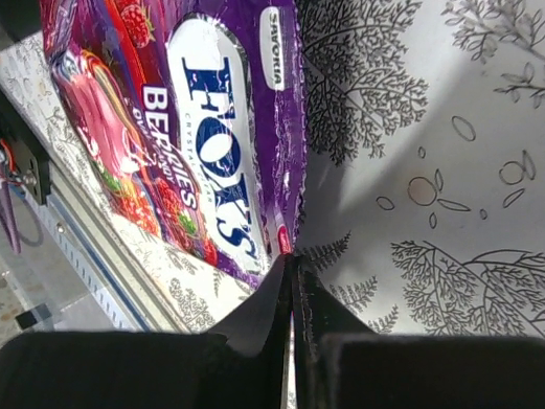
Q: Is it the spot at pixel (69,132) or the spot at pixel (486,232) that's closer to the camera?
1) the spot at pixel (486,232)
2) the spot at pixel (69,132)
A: 1
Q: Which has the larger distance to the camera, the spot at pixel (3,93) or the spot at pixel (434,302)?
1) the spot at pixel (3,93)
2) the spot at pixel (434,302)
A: 1
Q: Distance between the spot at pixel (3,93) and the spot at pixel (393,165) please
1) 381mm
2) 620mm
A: 1
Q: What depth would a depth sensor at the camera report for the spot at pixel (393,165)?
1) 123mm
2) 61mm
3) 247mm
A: 1
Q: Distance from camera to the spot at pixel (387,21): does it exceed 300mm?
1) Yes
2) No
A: 2
